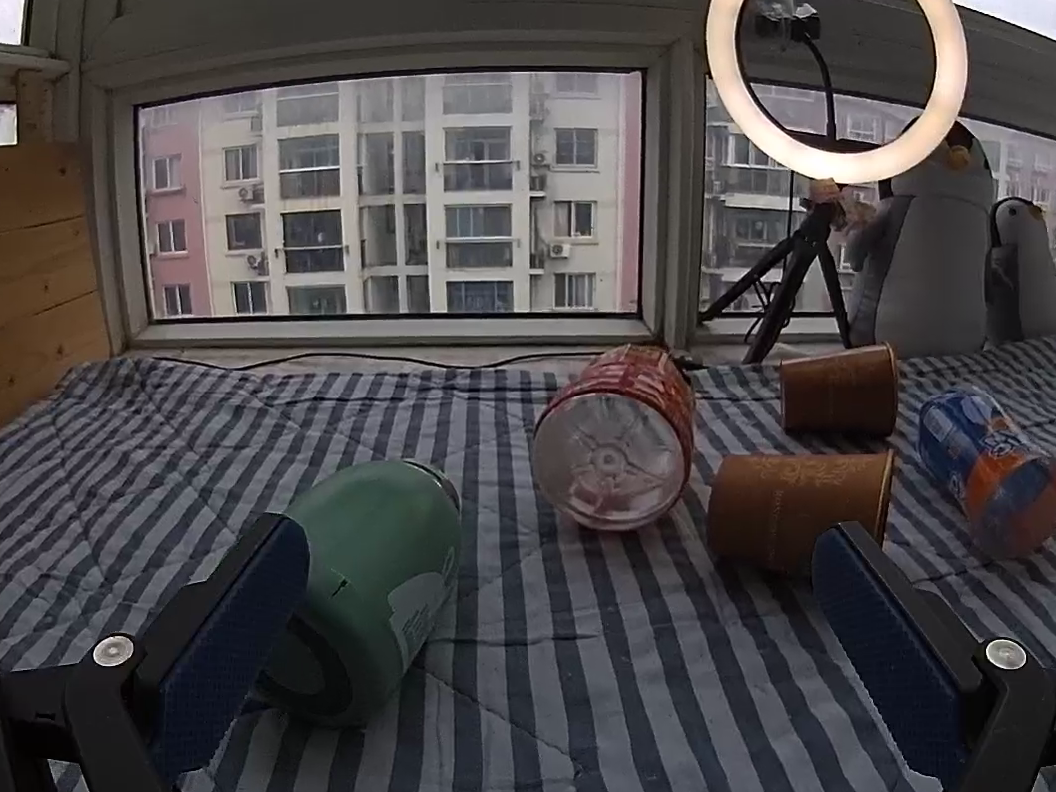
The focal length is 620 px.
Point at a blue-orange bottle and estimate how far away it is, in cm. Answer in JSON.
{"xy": [994, 476], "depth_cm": 25.6}
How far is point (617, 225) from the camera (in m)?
0.679
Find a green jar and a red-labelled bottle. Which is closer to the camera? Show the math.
Green jar: at (370, 601), depth ≈ 18.0 cm
Red-labelled bottle: at (614, 456), depth ≈ 30.2 cm
Comparison: 18.0 < 30.2
Closer to the camera: green jar
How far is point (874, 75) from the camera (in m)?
0.573
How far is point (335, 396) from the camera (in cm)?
47.8
